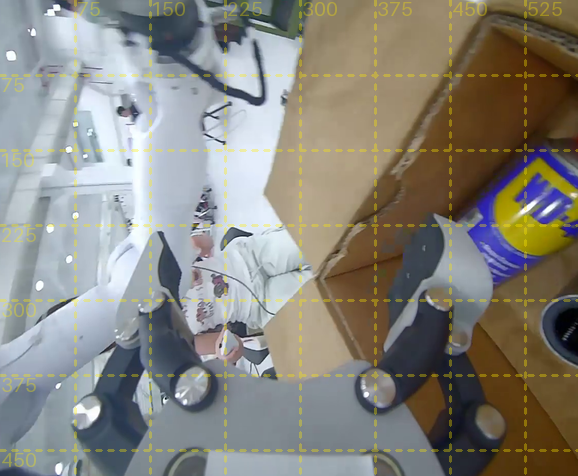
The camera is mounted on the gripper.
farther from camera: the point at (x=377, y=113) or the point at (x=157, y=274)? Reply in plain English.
The point at (x=377, y=113) is the farther one.
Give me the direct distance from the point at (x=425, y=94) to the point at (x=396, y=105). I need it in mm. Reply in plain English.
It comes to 18 mm.
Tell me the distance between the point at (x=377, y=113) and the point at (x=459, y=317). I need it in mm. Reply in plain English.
I'd say 125 mm.
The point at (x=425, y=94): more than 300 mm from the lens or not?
No
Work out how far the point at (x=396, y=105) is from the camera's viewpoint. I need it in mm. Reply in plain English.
About 135 mm.
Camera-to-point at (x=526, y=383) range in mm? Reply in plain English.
222 mm, roughly.
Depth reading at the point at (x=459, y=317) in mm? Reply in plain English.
I'd estimate 78 mm.
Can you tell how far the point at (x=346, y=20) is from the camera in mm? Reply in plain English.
144 mm from the camera.
